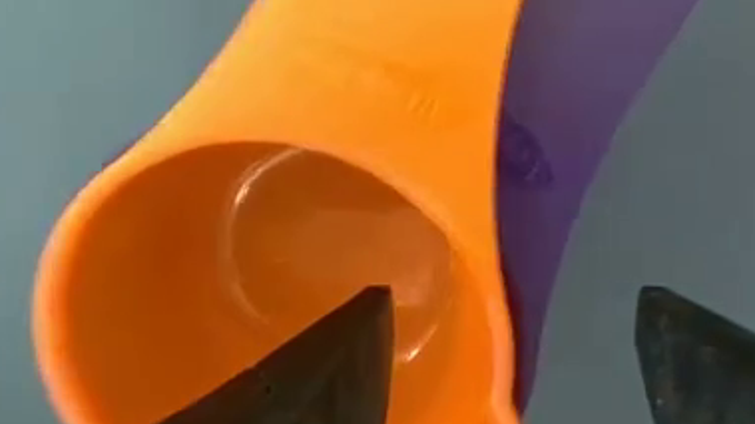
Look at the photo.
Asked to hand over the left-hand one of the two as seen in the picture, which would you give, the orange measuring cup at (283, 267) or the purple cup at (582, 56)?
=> the orange measuring cup
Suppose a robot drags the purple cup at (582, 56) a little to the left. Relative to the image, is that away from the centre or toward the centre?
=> toward the centre
